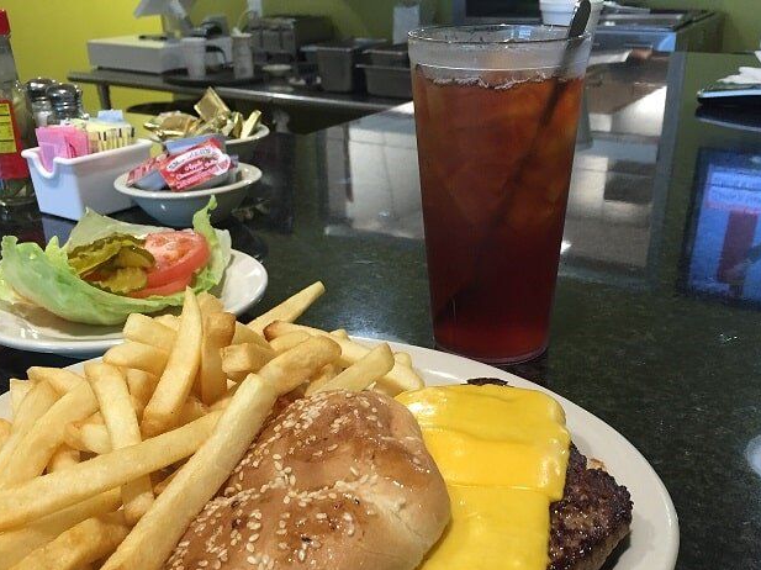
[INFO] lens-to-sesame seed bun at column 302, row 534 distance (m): 0.41
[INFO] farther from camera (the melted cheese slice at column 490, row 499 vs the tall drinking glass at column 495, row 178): tall drinking glass
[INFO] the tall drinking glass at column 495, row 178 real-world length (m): 0.15
